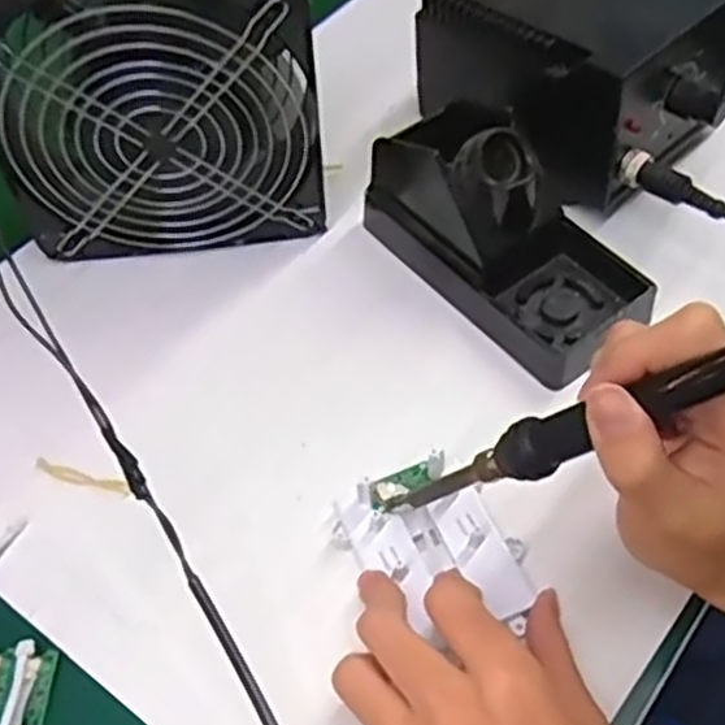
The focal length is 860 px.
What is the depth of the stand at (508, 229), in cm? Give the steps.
Edge pixels: (378, 138), (581, 374)
Real span: about 15.8 cm
Span in the image = sqrt((581 - 378)^2 + (374 - 138)^2) = 311 px
Distance = focal length * real span / span in the image = 860 * 15.8 / 311 = 43.7 cm
